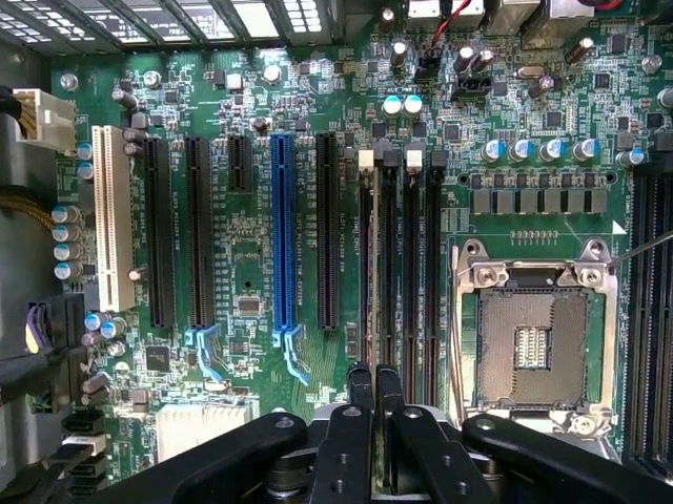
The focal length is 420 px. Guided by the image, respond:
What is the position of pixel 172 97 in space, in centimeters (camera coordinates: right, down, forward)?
(-7.8, -7.6, 19.7)

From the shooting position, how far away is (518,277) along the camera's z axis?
0.628ft

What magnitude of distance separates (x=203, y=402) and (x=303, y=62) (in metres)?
0.173

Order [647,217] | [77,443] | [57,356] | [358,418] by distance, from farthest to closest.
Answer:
1. [77,443]
2. [647,217]
3. [57,356]
4. [358,418]

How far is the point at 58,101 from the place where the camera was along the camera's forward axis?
18.9 cm

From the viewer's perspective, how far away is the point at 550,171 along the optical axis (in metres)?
0.188

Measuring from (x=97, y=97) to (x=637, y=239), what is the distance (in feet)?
0.864

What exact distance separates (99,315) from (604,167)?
24.8cm

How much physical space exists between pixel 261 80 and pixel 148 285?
11.1 centimetres

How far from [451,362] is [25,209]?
0.692ft

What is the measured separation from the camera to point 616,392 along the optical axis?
0.634ft

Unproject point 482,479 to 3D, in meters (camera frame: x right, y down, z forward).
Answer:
(0.027, 0.042, 0.076)

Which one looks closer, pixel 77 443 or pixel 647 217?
pixel 647 217

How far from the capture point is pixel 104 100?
7.84 inches

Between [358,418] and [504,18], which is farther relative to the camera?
[504,18]

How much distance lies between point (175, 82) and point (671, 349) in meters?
0.264

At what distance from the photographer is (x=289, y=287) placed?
0.192m

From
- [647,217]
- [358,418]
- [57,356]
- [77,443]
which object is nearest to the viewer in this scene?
[358,418]

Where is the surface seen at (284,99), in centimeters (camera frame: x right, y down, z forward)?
(-2.4, -7.4, 19.4)

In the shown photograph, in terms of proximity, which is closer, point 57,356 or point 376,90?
point 57,356

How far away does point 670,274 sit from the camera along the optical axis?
185mm

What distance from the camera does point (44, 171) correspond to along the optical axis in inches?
7.86

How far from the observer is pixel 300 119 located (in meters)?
0.195
